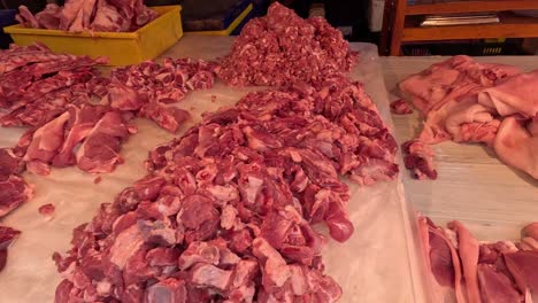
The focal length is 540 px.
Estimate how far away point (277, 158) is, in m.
0.99
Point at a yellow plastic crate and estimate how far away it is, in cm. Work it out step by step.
Location: (112, 40)
Edge pixels: (15, 43), (181, 36)
Size in pixels = √((181 - 15)² + (43 - 36)²) = 166 px
Actual size ≈ 46.0 cm
Distance from the camera = focal length × actual size / size in pixels = 540 × 46.0 / 166 = 149.6 cm
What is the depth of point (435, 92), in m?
1.31
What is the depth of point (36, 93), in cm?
130.0
